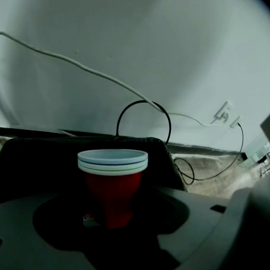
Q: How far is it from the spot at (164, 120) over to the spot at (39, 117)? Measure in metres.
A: Roughly 0.49 metres.
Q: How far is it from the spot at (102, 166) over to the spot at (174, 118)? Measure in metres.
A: Roughly 0.36 metres.
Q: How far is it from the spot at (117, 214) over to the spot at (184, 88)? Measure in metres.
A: Roughly 0.34 metres.
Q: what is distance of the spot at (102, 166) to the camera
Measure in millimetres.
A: About 53 millimetres from the camera.
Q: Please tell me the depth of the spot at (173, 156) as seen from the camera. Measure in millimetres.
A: It's roughly 594 millimetres from the lens.
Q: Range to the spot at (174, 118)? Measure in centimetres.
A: 36 centimetres, roughly.
